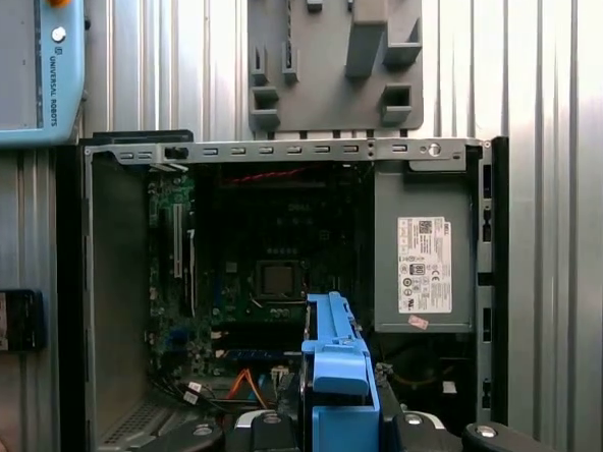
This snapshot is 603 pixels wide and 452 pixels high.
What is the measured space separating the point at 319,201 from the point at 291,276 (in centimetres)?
9.2

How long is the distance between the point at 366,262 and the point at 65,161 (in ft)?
1.00

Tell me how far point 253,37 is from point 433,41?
0.21 m

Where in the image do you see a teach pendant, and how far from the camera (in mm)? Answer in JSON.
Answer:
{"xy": [30, 66], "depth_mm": 474}

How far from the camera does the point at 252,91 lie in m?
0.45

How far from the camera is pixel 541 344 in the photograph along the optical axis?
467 mm

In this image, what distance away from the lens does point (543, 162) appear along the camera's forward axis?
0.47m

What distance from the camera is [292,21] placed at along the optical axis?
0.48 metres

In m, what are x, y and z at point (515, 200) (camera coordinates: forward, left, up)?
(0.468, -0.253, 0.031)

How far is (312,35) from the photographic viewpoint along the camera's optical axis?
0.48 meters

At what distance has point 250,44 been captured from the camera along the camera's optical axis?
1.581ft

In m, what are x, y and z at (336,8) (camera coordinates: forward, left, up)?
(0.473, -0.041, 0.255)

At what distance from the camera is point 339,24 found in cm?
47.4

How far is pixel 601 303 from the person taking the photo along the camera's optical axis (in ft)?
1.52

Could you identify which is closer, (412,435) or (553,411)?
(412,435)

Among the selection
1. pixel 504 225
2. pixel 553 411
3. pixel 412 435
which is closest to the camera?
pixel 412 435

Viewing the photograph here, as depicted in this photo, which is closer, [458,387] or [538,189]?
[458,387]

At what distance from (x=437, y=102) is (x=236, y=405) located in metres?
0.41
